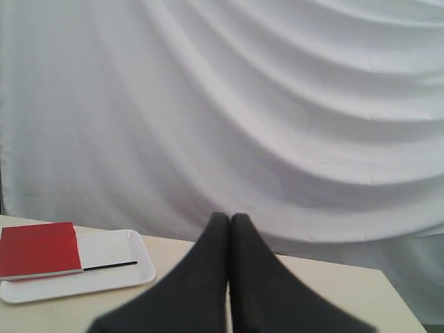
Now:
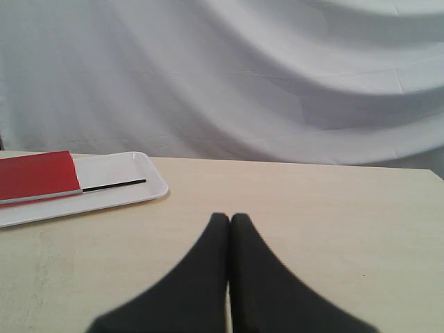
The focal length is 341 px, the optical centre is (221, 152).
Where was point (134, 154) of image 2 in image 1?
[129, 232]
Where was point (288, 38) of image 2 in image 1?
[274, 127]
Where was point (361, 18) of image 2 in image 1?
[337, 117]
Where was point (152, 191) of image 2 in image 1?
[142, 276]
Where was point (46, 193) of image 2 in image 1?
[52, 271]
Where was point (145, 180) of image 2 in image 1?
[136, 262]
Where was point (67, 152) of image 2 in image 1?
[70, 224]
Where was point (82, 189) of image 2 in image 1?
[83, 268]
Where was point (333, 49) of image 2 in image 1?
[312, 140]
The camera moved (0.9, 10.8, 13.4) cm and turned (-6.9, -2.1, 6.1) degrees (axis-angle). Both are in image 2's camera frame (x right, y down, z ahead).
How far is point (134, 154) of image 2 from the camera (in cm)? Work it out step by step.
Match in image 1: (129, 232)
Lens distortion: small
With the camera's turn undone = (129, 232) rotated by (6.9, 2.1, -6.1) degrees = (151, 198)
Parallax in y = 198 - 154 = 44 px
Pixels from centre = 198 - 152 = 46 px
Depth = (focal length · move down - pixels from centre · move ahead) / parallax = (341 · 10.8 - 46 · 13.4) / 44 = (3682.8 - 616.4) / 44 = 3066.4 / 44 = 69.7 cm
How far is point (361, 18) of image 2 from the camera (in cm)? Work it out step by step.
Match in image 1: (337, 117)
Lens distortion: small
With the camera's turn undone = (337, 117) rotated by (6.9, 2.1, -6.1) degrees = (347, 61)
Parallax in y = 61 - 18 = 43 px
Pixels from centre = 61 - 152 = -91 px
Depth = (focal length · move down - pixels from centre · move ahead) / parallax = (341 · 10.8 - (-91) · 13.4) / 43 = (3682.8 - (-1219.4)) / 43 = 4902.2 / 43 = 114.0 cm
